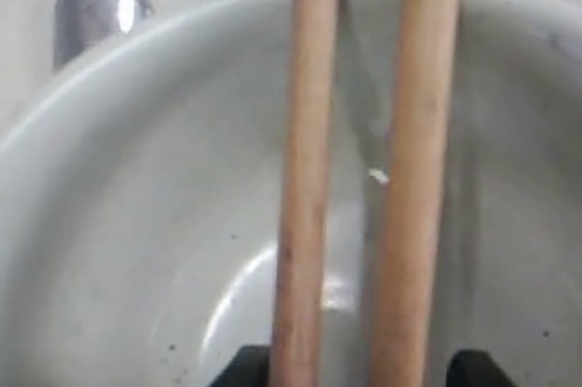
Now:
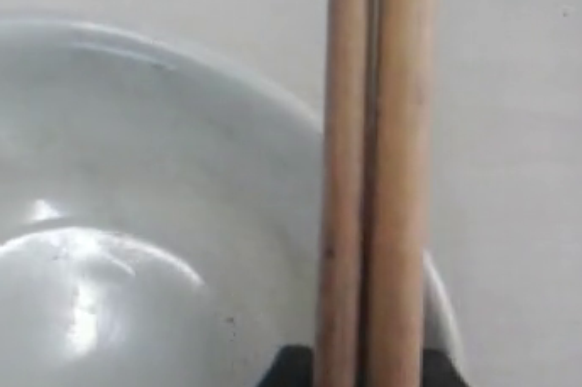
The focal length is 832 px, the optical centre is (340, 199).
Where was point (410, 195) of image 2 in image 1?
moved
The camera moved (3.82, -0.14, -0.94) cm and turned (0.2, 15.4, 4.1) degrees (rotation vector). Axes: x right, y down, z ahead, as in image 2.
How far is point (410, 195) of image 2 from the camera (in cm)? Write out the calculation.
Same point in image 1: it moved, so can't triangulate
Depth ≈ 10.0 cm
